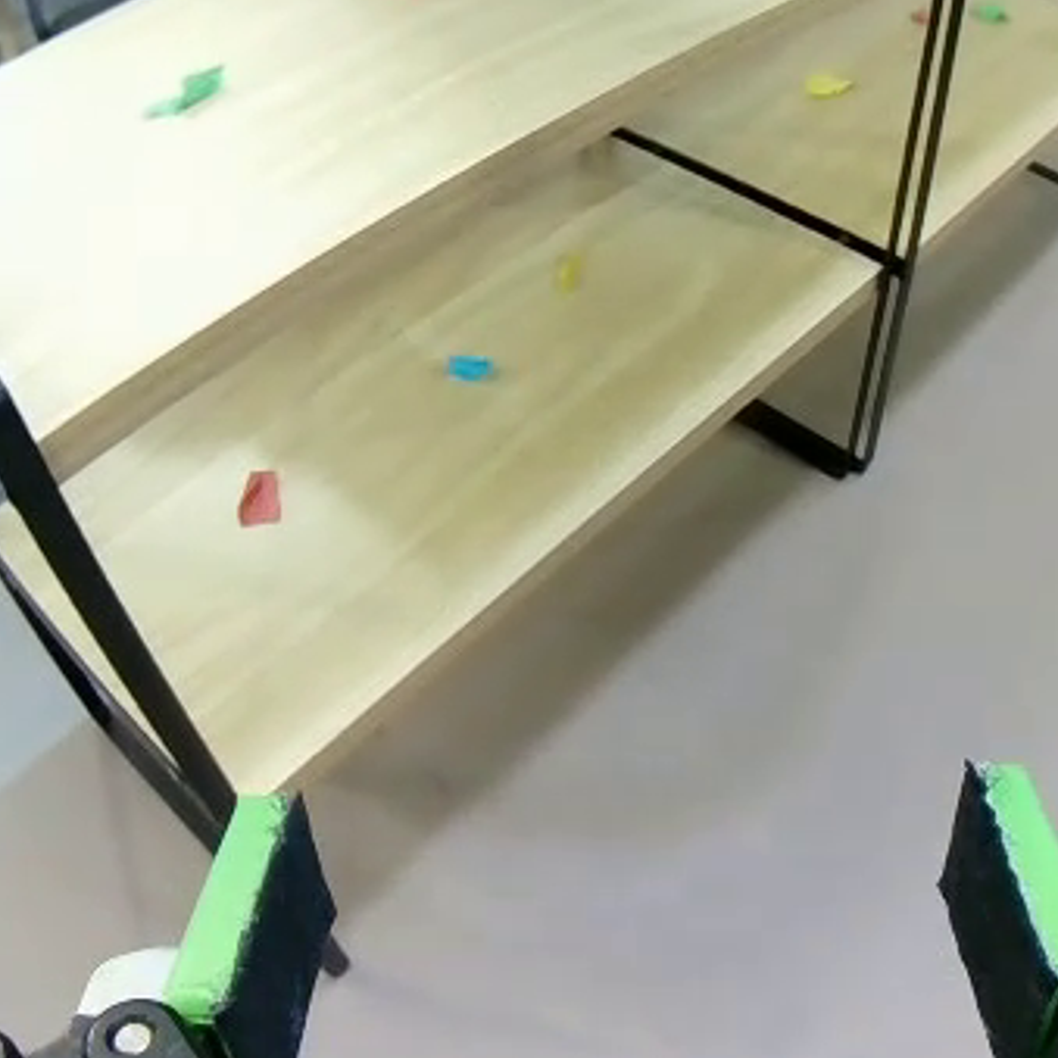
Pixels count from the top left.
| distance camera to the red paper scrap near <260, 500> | 45 centimetres |
